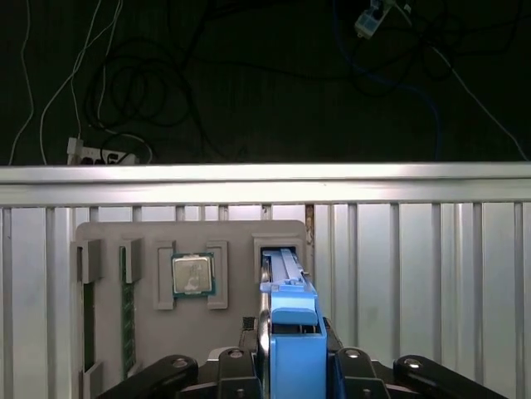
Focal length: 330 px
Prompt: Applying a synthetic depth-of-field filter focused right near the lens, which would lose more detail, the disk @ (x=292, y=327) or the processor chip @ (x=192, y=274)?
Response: the processor chip

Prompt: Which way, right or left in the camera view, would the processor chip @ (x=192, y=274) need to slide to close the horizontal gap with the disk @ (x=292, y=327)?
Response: right

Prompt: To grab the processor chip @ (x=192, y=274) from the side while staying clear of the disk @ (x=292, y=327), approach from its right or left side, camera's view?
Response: left

